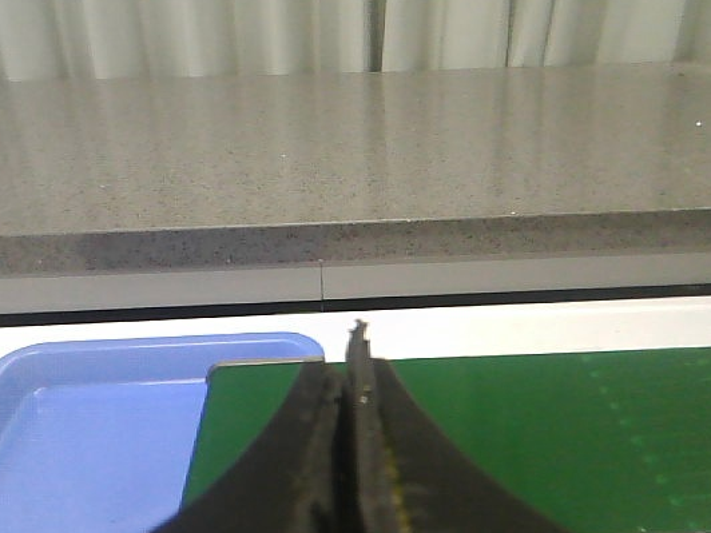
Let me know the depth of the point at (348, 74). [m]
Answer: 1.122
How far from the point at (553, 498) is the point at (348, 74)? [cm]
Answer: 90.5
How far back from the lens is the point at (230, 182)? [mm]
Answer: 681
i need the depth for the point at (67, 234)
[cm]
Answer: 57.7
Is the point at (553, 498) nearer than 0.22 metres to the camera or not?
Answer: no
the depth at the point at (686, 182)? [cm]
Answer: 61.5
